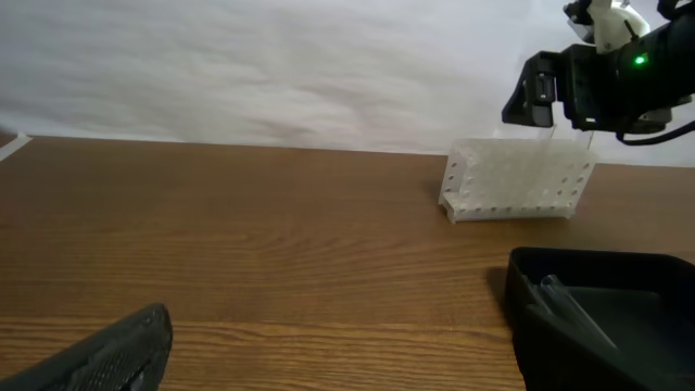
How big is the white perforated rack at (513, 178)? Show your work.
Actual span: about 18.2 cm
Edges: (443, 180), (586, 180)
Apparent span = 586 - 443 = 143 px
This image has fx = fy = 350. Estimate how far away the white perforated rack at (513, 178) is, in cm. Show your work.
Depth = focal length * actual span / apparent span = 350 * 18.2 / 143 = 44.5 cm
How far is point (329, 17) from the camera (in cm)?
52.8
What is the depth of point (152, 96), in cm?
59.4
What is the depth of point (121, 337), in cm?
7.9
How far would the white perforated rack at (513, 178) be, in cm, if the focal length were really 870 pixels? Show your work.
Depth = focal length * actual span / apparent span = 870 * 18.2 / 143 = 110.7 cm
